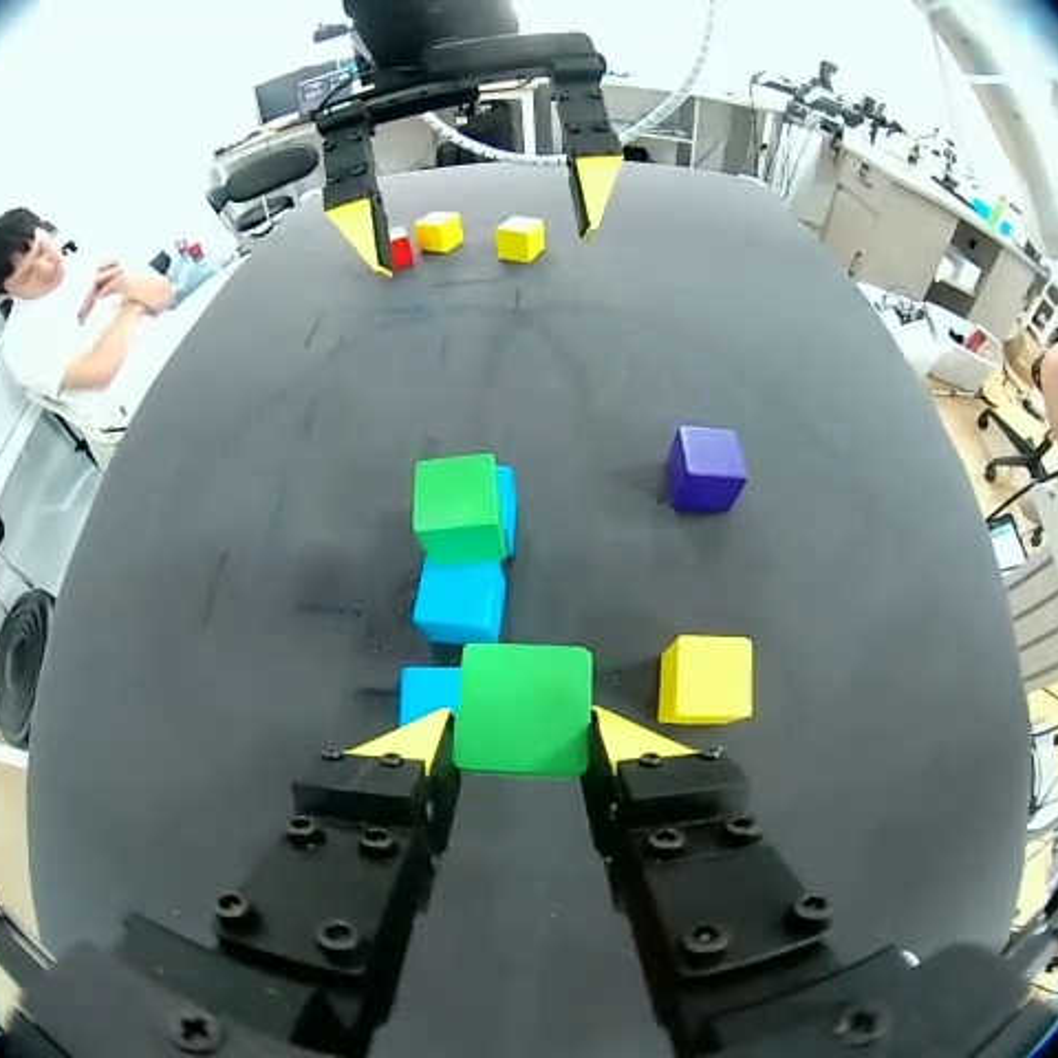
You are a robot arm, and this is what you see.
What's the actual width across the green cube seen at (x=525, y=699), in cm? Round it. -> 3 cm
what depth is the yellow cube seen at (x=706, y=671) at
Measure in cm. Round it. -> 16 cm
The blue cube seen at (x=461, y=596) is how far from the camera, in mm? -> 178 mm
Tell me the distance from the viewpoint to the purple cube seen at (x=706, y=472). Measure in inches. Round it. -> 8 in
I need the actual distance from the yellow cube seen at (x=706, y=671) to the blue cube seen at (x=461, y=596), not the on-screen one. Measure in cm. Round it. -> 10 cm
